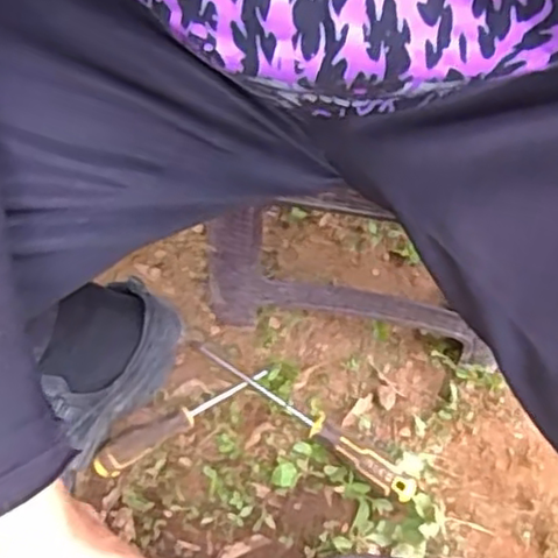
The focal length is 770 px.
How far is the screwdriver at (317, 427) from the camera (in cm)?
74.5
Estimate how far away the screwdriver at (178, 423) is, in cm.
75.2
